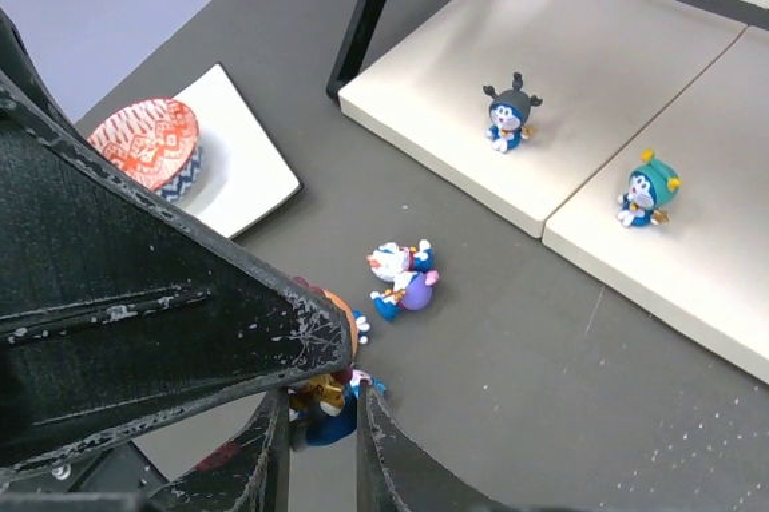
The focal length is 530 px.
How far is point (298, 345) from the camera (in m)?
0.12
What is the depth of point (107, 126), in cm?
48.6
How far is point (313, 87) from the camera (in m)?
0.53
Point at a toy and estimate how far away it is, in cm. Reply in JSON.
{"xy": [511, 106], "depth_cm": 37.6}
